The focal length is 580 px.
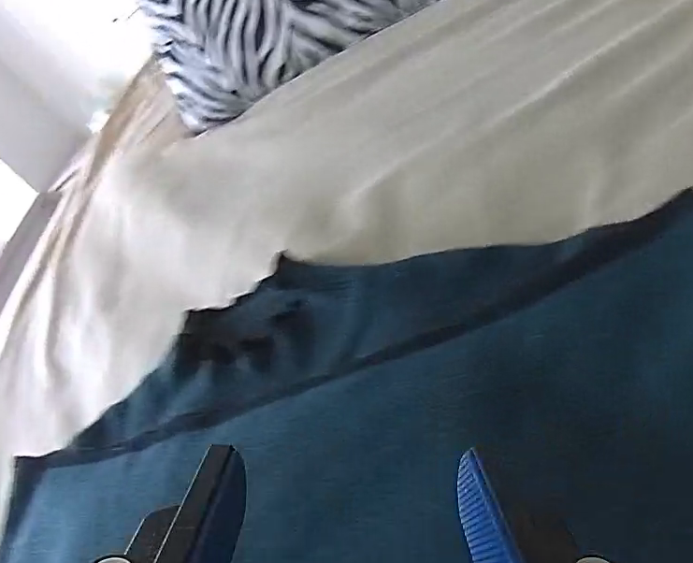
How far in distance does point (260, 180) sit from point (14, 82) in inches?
78.51

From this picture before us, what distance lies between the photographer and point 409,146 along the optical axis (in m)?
0.361

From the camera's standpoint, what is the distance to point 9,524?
1.142ft

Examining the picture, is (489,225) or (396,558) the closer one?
(396,558)

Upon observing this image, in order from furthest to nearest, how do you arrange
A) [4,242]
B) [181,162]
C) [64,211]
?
1. [4,242]
2. [64,211]
3. [181,162]

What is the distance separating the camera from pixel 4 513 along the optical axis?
1.262 ft

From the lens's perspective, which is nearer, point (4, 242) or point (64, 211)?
point (64, 211)

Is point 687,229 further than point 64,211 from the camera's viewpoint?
No

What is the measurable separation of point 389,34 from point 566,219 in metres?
0.369

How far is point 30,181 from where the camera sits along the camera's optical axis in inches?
71.98

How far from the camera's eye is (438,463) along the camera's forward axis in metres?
0.197

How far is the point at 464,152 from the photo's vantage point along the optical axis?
31.9cm

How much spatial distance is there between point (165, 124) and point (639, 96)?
29.38 inches

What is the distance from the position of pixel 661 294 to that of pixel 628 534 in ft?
0.276

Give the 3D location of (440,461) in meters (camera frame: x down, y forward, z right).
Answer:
(0.064, 0.197, 0.034)

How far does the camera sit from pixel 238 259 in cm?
40.0

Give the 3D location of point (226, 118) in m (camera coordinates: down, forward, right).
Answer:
(-0.210, 0.710, -0.153)

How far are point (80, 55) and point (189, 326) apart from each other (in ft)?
6.420

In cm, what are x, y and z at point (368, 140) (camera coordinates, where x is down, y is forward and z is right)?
(-9.9, 40.1, 1.6)

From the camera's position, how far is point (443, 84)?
39.0cm

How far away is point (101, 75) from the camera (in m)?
1.925

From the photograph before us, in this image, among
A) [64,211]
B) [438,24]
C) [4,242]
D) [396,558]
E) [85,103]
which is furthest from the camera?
[85,103]

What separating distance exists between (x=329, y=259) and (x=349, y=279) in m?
0.046
